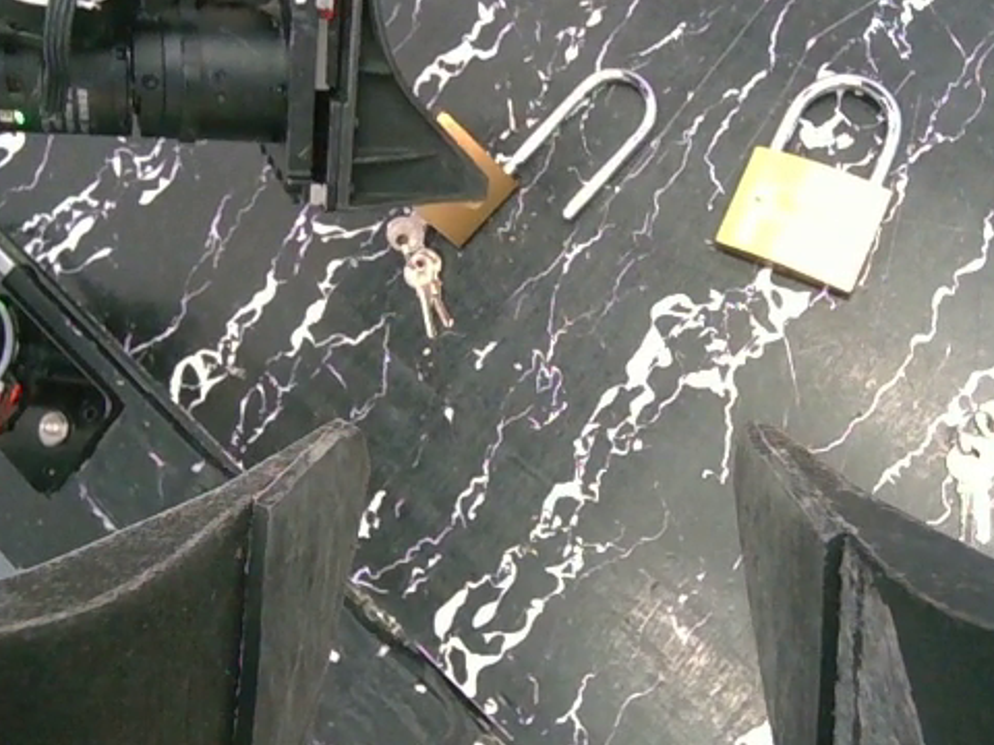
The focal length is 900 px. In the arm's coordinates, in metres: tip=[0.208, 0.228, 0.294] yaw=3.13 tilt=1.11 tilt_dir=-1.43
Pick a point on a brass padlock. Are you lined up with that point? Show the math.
Brass padlock: pixel (806, 214)
Going straight down, the gripper lands at: (741, 498)
Error right in the picture ≈ 0.037 m
Error up in the picture ≈ 0.126 m
Picture right, in the arm's axes = (cos(yaw), sin(yaw)) = (cos(3.13), sin(3.13)) = (-1.000, 0.012)
Picture up, in the arm's axes = (-sin(yaw), cos(yaw)) = (-0.012, -1.000)
Move = error right * picture right + error up * picture up = 0.037 * (-1.000, 0.012) + 0.126 * (-0.012, -1.000) = (-0.039, -0.126) m
Target = tip + move = (0.208, 0.228) + (-0.039, -0.126) = (0.169, 0.102) m
Length of the move = sqrt((-0.039)^2 + (-0.126)^2) = 0.132 m
Lined up (within 0.02 m)? 0.132 >= 0.02, so no
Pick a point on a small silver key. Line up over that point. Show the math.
Small silver key: pixel (423, 274)
Going straight down, the gripper lands at: (741, 498)
Error right in the picture ≈ -0.159 m
Error up in the picture ≈ 0.117 m
Picture right, in the arm's axes = (cos(yaw), sin(yaw)) = (cos(3.13), sin(3.13)) = (-1.000, 0.012)
Picture up, in the arm's axes = (-sin(yaw), cos(yaw)) = (-0.012, -1.000)
Move = error right * picture right + error up * picture up = -0.159 * (-1.000, 0.012) + 0.117 * (-0.012, -1.000) = (0.158, -0.119) m
Target = tip + move = (0.208, 0.228) + (0.158, -0.119) = (0.366, 0.109) m
Length of the move = sqrt(0.158^2 + (-0.119)^2) = 0.198 m
Lined up to begin with (within 0.02 m)? 0.198 >= 0.02, so no
